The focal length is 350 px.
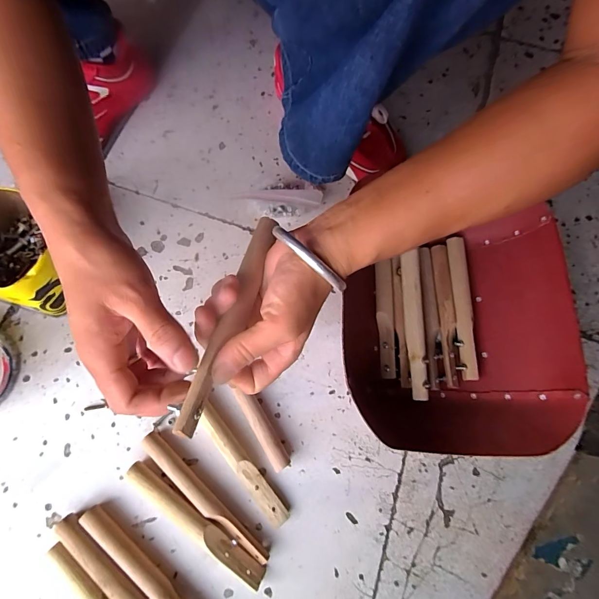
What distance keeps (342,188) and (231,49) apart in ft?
1.036

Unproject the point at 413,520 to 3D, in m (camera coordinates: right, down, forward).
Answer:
(0.124, 0.241, 0.384)

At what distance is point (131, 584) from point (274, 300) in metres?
0.337

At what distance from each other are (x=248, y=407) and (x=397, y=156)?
38.3 cm

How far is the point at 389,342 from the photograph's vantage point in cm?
40.5

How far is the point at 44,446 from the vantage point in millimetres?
387

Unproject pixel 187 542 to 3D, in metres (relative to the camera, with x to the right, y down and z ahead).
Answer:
(-0.118, 0.256, 0.371)

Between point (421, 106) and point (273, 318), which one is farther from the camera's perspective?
point (421, 106)

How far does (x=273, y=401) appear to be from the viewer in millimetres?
412

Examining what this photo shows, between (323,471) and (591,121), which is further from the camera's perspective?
(323,471)

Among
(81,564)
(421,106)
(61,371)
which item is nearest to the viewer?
(81,564)

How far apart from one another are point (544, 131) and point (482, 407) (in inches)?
11.72

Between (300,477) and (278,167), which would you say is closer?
(300,477)

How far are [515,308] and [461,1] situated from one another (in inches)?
12.94

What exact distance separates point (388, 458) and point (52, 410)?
1.263ft

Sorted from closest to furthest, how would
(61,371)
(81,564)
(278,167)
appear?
(81,564), (61,371), (278,167)

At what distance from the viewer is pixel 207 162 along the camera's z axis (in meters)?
0.509

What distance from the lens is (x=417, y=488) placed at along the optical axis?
0.394 meters

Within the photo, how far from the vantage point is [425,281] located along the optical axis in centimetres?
44.1

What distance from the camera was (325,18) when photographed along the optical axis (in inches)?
9.59

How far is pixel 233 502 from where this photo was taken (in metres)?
0.383

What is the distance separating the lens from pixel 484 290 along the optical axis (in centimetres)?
44.4

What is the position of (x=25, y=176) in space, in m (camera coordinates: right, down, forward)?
(-0.168, -0.075, 0.216)
